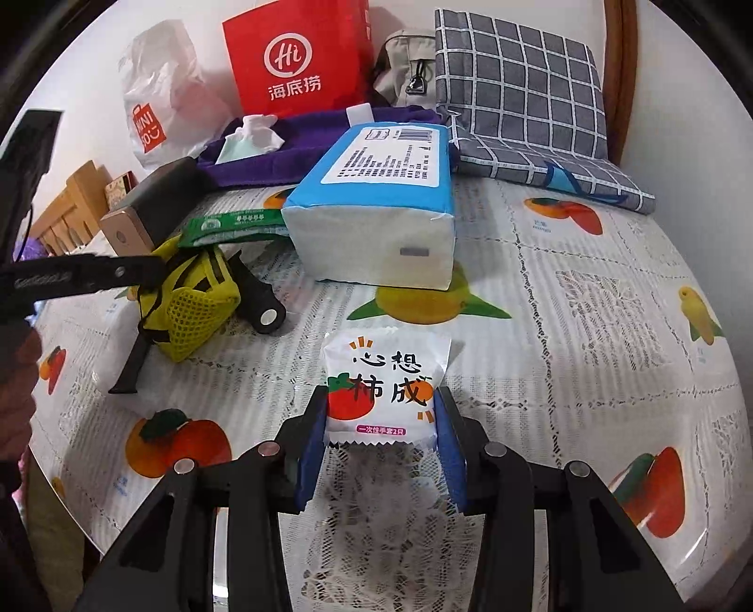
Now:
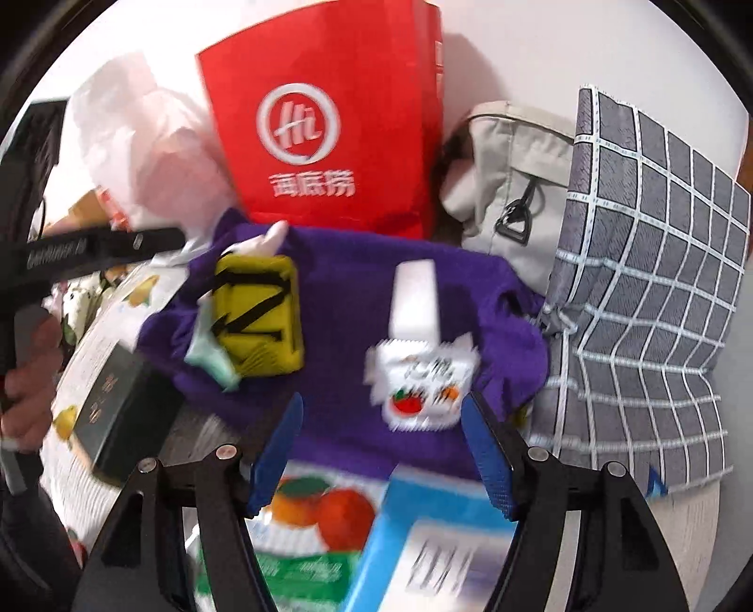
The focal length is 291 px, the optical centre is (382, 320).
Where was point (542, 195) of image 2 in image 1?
[430, 70]
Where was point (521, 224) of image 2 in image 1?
[421, 86]
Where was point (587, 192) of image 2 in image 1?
[442, 48]
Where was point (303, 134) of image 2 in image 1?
[291, 59]
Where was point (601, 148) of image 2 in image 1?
[446, 30]
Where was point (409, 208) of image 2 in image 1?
[353, 90]
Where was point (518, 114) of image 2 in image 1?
[409, 32]
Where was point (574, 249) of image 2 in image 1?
[441, 73]
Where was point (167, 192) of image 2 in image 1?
[193, 105]
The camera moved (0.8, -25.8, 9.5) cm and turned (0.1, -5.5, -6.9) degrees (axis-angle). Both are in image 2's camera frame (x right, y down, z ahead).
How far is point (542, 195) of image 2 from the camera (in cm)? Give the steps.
In image 1: (430, 70)
Lens distortion: too large to triangulate
Estimated depth ≈ 20.4 cm
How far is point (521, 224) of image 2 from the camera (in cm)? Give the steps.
In image 1: (421, 86)
Lens distortion: too large to triangulate
Estimated depth ≈ 22.9 cm
